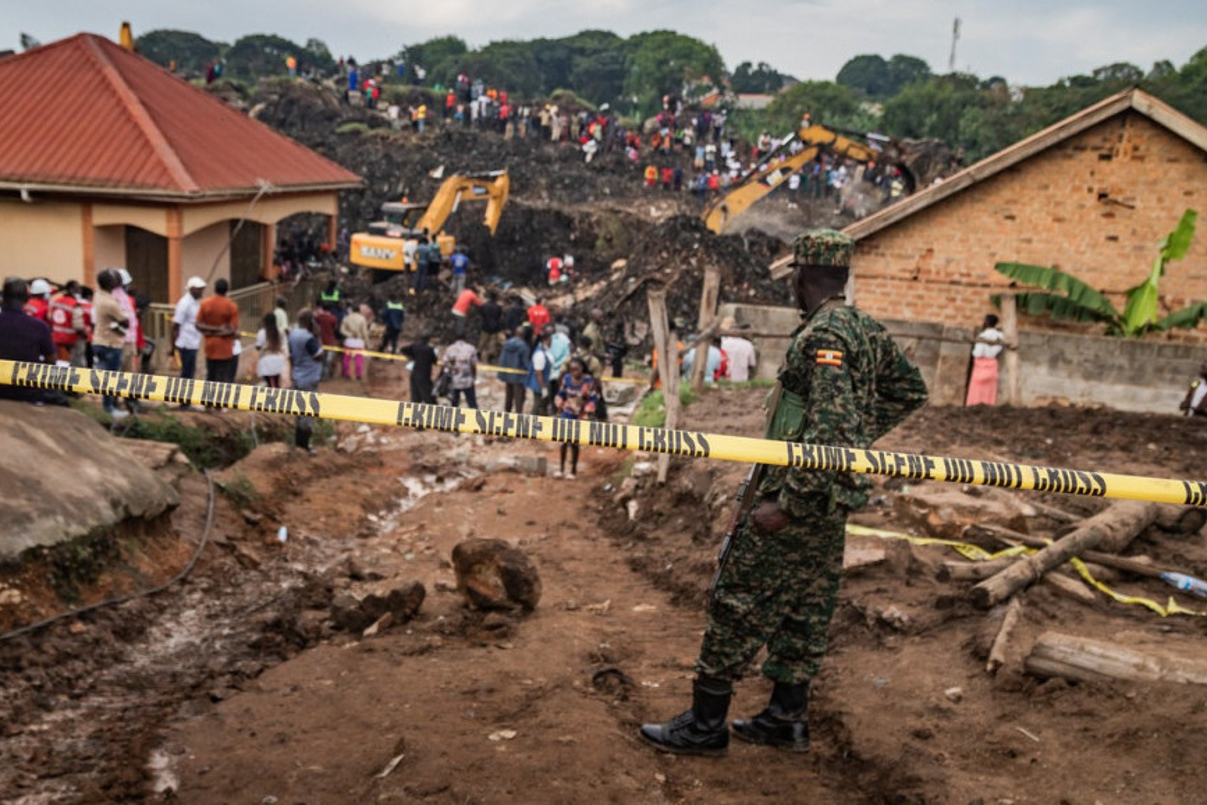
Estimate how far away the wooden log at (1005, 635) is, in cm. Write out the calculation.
Endpoints: (1017, 597), (990, 674)
Real size ≈ 35.6 cm
Apparent size = √((1017 − 990)² + (674 − 597)²) = 82 px
Focal length ≈ 970 px
Distance from the camera = focal length × real size / apparent size = 970 × 35.6 / 82 = 421.1 cm
